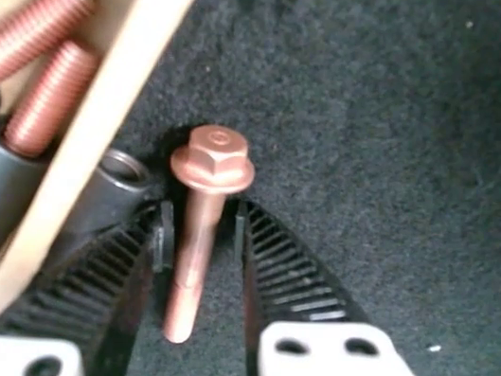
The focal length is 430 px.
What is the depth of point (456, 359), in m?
0.176
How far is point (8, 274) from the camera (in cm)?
10.4
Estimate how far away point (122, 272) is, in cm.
10.1
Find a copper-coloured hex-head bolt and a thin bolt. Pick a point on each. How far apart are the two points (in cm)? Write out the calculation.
Copper-coloured hex-head bolt: pixel (213, 165), depth ≈ 11.5 cm
Thin bolt: pixel (59, 89), depth ≈ 10.7 cm
Difference in the image plane ≈ 4.3 cm
Depth difference = 11.5 - 10.7 = 0.8 cm
Straight-line distance = √(difference in the image plane² + depth difference²) = √(4.3² + 0.8²) = 4.4 cm
